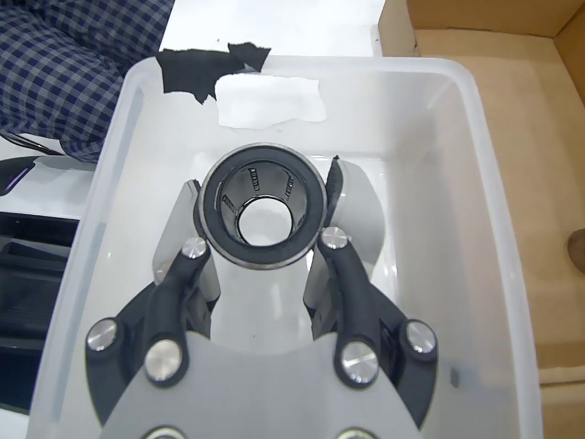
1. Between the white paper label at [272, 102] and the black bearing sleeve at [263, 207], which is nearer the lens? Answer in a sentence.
Between the black bearing sleeve at [263, 207] and the white paper label at [272, 102], the one closer to the camera is the white paper label.
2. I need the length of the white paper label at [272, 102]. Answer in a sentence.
Measured along its longest side, the white paper label at [272, 102] is about 7.0 cm.
